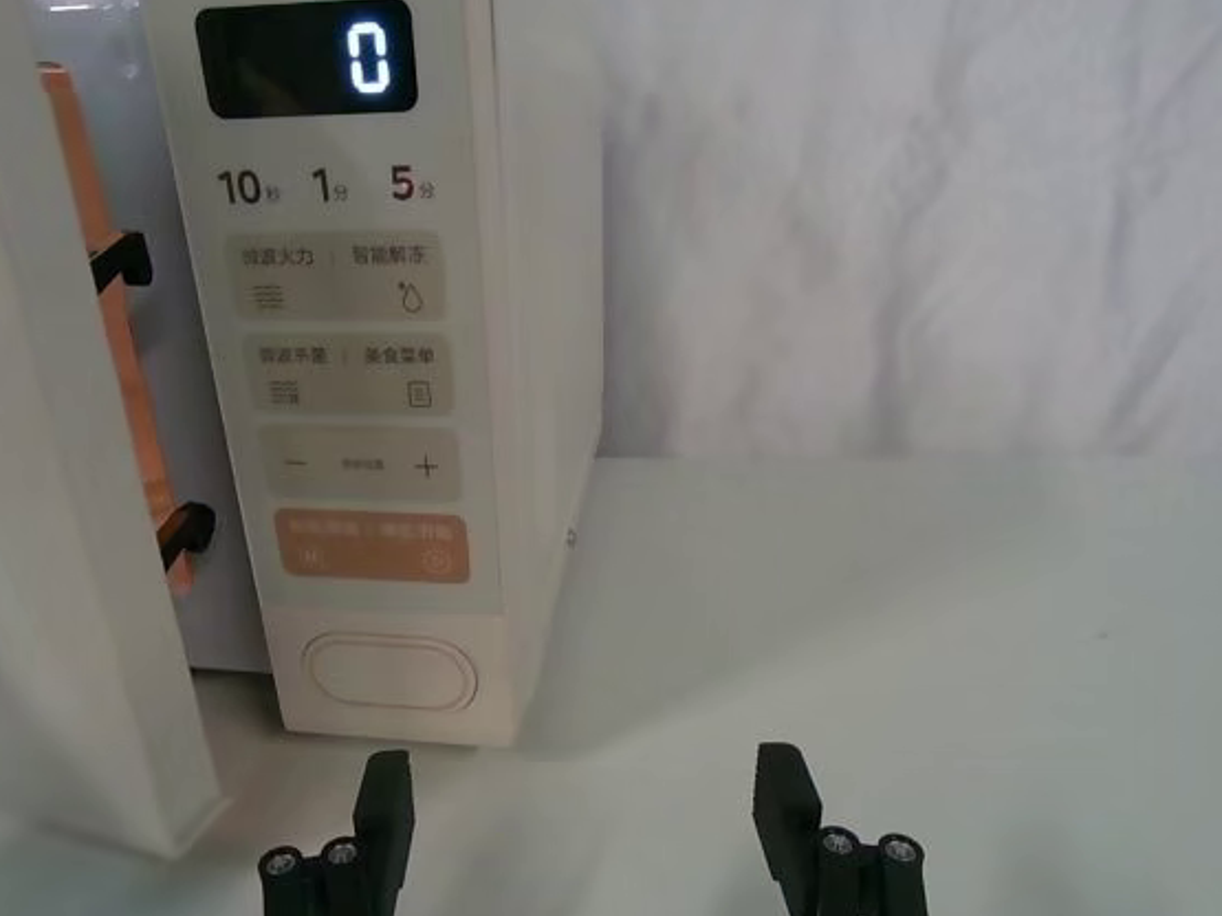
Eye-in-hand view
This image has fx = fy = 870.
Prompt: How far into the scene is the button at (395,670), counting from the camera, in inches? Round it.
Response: 11 inches

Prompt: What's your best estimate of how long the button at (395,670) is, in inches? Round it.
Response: 2 inches

